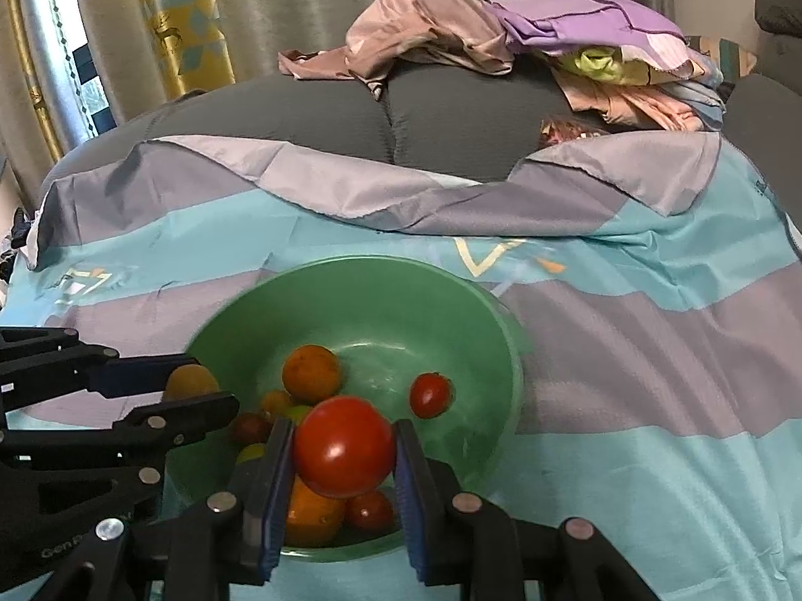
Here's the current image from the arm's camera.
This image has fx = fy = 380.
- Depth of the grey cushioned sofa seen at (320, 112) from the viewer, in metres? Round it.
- 0.49 metres.
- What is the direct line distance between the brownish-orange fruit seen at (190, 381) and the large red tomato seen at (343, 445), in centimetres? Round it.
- 9 centimetres.
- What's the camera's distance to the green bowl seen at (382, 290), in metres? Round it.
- 0.27 metres.
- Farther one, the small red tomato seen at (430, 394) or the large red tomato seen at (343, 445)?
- The small red tomato.
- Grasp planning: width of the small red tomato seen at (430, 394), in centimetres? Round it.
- 3 centimetres.
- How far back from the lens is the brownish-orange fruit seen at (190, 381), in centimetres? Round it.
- 16 centimetres.
